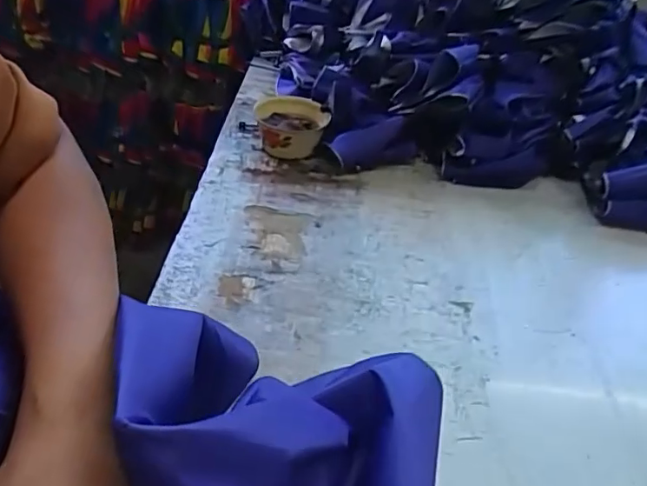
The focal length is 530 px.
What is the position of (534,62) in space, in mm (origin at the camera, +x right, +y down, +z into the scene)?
(366, -320, 985)

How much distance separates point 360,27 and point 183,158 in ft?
2.65

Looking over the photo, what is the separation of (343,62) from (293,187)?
343mm

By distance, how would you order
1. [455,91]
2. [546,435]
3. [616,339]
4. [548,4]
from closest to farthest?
[546,435] < [616,339] < [455,91] < [548,4]

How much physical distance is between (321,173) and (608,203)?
0.46m

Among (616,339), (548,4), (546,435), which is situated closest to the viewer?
(546,435)

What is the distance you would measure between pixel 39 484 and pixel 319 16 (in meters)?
1.20

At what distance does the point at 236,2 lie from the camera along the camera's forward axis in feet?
4.43

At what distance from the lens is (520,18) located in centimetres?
100.2

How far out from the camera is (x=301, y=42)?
1.20m

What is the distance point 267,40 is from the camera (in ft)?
4.20

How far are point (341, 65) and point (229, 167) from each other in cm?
33.5

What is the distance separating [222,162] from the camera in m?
0.95

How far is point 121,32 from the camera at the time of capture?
139.6cm

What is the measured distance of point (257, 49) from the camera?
4.290 feet

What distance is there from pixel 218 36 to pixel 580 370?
116.3 centimetres

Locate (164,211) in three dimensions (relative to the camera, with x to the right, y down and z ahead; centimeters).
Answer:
(-60.0, -11.8, 192.5)

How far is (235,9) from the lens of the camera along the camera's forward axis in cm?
135.5

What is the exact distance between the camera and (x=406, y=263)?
77.5 centimetres

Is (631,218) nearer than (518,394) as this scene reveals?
No

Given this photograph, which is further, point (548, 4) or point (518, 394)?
point (548, 4)

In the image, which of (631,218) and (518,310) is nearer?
(518,310)

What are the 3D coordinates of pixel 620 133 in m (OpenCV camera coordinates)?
(0.513, -0.192, 0.990)
